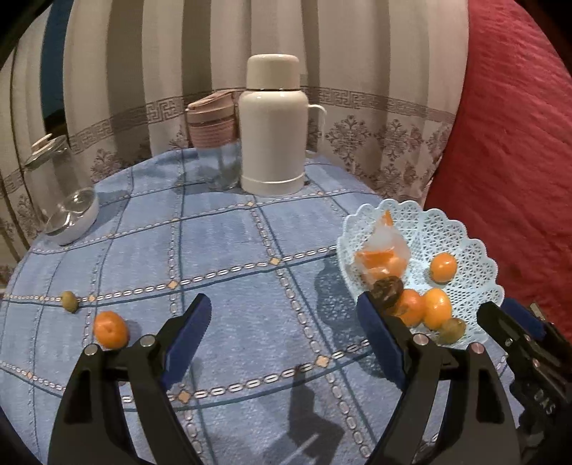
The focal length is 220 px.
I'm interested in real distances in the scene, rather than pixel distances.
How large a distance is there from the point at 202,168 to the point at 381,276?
38.3 cm

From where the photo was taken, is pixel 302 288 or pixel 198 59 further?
pixel 198 59

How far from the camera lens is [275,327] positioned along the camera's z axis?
0.652 ft

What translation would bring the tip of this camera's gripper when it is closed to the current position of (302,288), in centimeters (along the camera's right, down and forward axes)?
(2.1, 2.3, 10.4)

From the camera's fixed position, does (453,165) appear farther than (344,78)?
Yes

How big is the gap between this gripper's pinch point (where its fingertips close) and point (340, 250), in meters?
0.095

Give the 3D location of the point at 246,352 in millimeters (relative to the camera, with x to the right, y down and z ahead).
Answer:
(-34, 105, 177)

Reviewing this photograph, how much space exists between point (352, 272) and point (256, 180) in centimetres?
24.1

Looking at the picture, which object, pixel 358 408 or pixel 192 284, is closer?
pixel 358 408

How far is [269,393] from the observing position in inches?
5.83

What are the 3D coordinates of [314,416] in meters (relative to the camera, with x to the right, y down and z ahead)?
(0.025, 0.146, 0.132)

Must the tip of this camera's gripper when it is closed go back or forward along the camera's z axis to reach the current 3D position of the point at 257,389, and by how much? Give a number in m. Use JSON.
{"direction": "forward", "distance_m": 0.020}

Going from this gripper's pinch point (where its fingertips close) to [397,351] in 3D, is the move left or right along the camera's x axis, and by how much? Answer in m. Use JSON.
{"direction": "right", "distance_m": 0.043}

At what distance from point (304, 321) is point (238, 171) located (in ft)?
1.009

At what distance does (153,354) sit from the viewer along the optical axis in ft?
0.205

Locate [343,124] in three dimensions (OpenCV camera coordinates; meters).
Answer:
(0.163, -0.306, 0.535)

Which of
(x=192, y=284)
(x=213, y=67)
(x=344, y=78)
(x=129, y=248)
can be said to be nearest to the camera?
(x=192, y=284)

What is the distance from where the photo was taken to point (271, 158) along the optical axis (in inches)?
13.64

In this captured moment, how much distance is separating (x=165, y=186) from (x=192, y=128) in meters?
0.157

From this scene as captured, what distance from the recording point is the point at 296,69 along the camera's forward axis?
10.98 inches

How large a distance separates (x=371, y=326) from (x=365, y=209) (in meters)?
0.194

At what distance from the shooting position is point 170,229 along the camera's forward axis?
0.984 ft

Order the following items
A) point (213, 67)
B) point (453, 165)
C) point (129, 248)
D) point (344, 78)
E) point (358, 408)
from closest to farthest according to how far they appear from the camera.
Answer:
1. point (358, 408)
2. point (129, 248)
3. point (213, 67)
4. point (344, 78)
5. point (453, 165)

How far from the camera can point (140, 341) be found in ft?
0.214

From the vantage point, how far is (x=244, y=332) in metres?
0.193

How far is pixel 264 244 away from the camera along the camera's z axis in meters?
0.284

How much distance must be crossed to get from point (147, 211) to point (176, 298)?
0.684 ft
